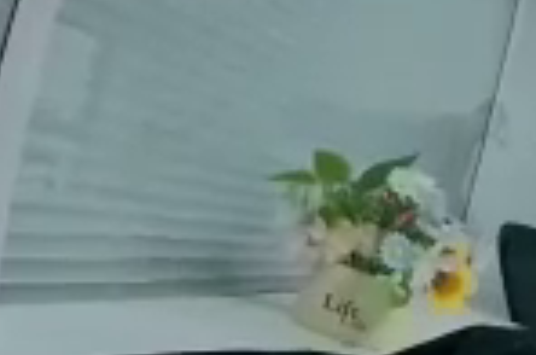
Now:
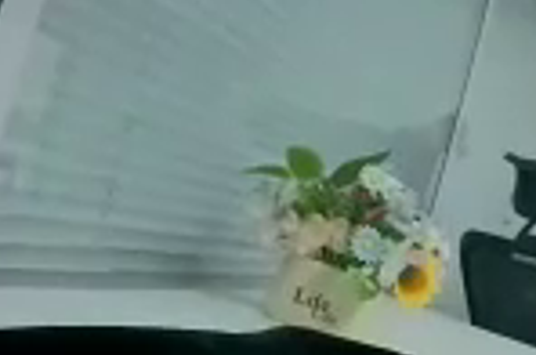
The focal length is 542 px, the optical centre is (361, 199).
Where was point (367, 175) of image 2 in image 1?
[396, 179]
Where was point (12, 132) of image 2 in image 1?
[37, 142]
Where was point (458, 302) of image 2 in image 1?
[496, 297]
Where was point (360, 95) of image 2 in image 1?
[391, 90]
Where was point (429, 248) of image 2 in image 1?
[460, 253]
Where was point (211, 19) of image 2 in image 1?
[234, 22]
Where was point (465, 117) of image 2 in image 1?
[501, 105]
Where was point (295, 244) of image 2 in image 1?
[323, 251]
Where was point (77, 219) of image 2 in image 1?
[104, 229]
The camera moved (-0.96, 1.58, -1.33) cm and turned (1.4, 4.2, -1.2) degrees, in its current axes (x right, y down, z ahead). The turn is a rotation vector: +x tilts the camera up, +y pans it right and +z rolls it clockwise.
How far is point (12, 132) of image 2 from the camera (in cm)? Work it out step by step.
Same point in image 1: (37, 142)
Lens distortion: too large to triangulate
Depth by eye ≈ 38.3 cm
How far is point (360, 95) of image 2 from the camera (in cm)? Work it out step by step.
Same point in image 1: (391, 90)
Lens distortion: small
With the camera's turn undone = (391, 90) rotated by (-1.4, -4.2, 1.2) degrees = (353, 104)
Shift in y = 104 - 95 = 9 px, too small to triangulate
Depth by eye ≈ 89.2 cm
